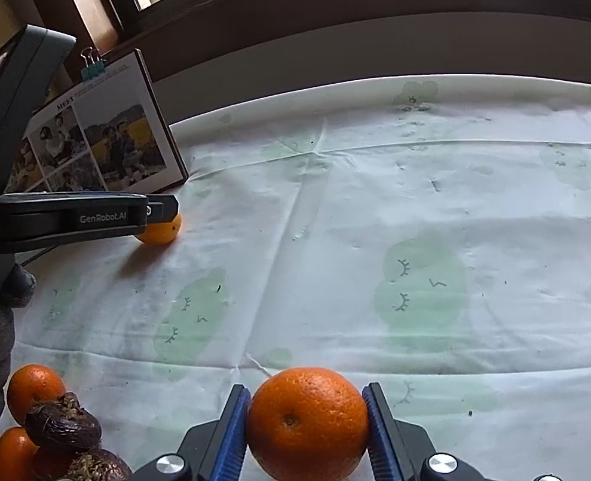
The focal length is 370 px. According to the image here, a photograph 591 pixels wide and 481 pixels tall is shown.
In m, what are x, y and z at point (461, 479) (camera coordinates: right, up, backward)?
(0.035, -0.048, -0.059)

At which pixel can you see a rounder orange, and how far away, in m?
(308, 428), 0.088 m

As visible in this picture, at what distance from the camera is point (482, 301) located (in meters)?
0.149

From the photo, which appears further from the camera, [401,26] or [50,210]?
[401,26]

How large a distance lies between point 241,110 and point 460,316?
0.319 meters

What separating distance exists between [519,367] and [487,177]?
135 millimetres

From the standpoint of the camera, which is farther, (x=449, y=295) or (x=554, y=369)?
(x=449, y=295)

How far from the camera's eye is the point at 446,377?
127mm

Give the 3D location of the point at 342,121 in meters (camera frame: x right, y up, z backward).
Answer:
(0.042, 0.110, -0.326)

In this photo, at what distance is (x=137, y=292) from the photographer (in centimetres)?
23.1

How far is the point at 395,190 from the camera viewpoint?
227 mm

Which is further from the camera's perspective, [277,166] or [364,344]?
[277,166]

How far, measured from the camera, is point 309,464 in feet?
0.280

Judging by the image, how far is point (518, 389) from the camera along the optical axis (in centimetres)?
11.3

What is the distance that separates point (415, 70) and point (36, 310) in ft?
2.041

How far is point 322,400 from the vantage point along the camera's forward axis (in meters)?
0.093

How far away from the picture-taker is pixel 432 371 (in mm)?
132

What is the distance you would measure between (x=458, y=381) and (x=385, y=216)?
11.0 centimetres
